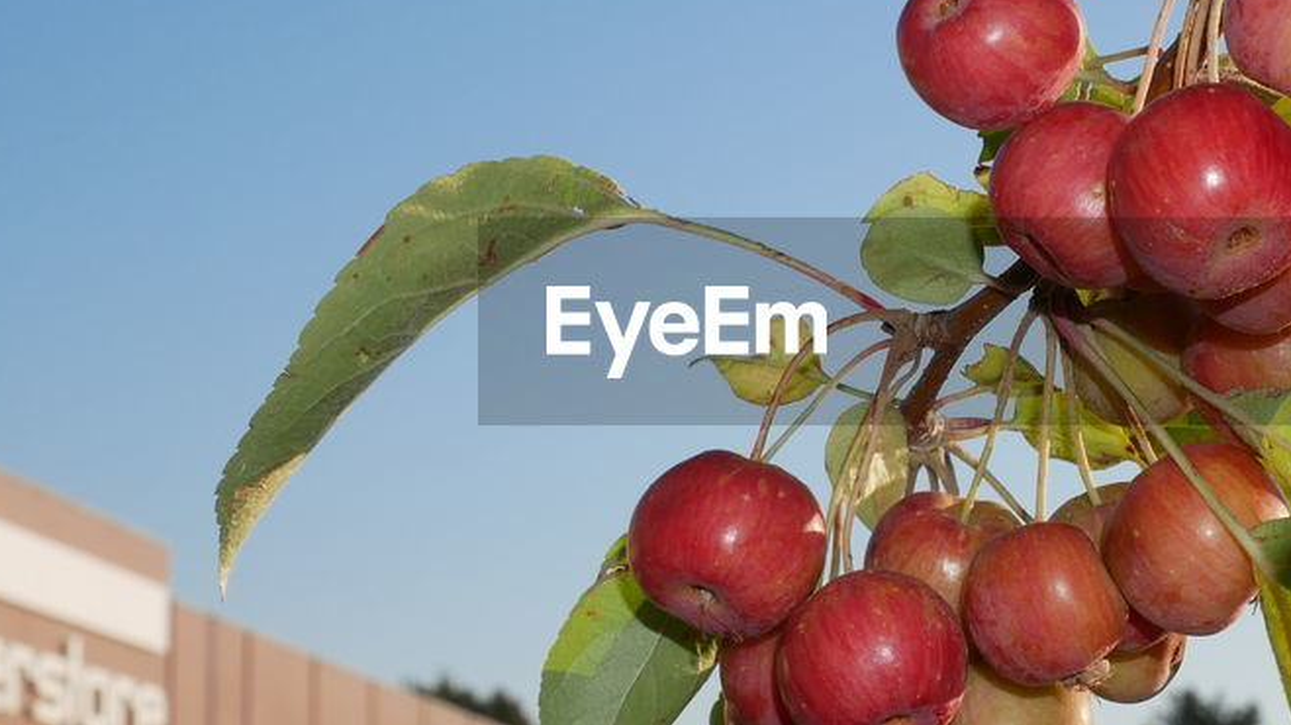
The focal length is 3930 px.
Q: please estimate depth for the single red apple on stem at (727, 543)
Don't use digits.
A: Twenty-two inches
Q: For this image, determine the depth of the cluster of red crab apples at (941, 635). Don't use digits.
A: Twenty-one inches
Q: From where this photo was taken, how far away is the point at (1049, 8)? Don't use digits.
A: Twenty-one inches
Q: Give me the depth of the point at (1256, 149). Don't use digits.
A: Twenty inches
